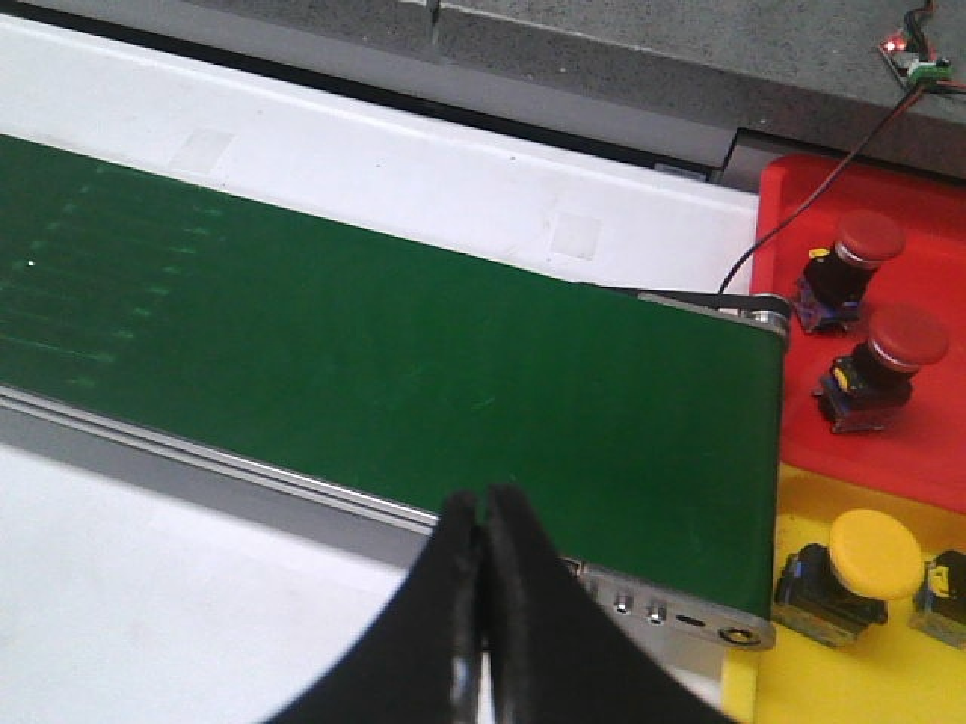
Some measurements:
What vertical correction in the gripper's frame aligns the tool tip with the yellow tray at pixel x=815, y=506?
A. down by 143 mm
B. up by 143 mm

A.

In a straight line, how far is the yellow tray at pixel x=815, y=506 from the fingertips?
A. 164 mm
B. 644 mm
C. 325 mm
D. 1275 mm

C.

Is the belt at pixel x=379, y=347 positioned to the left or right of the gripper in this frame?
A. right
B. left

B.

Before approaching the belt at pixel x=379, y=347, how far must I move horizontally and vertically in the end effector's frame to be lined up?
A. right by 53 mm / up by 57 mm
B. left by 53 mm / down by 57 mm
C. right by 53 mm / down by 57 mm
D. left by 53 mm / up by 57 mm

B.

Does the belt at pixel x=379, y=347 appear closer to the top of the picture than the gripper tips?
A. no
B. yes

B.

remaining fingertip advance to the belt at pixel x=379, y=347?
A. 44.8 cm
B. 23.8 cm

B.

